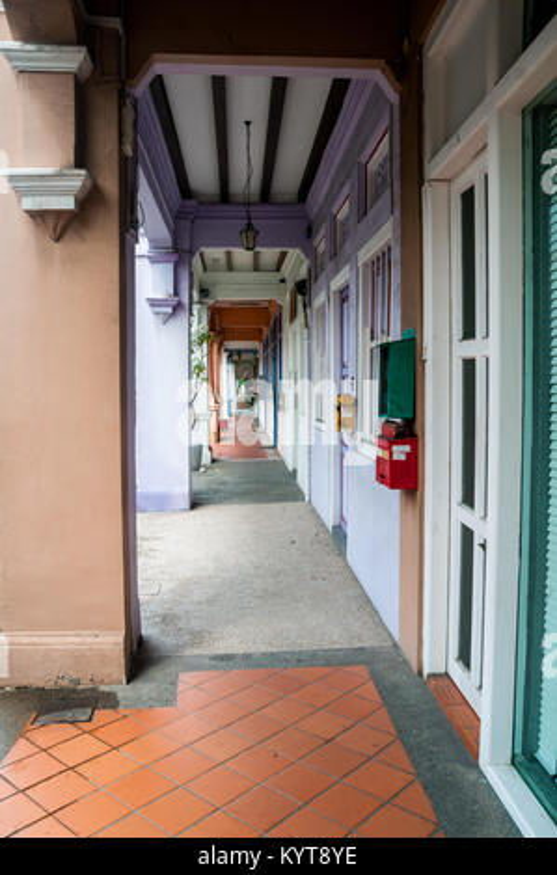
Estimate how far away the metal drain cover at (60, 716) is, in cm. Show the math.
Endpoints: (34, 719), (94, 714)
Actual size ≈ 25.3 cm
Size in pixels = √((94 - 34)² + (719 - 714)²) = 60 px
Focal length ≈ 660 px
Distance = focal length · actual size / size in pixels = 660 · 25.3 / 60 = 278.3 cm
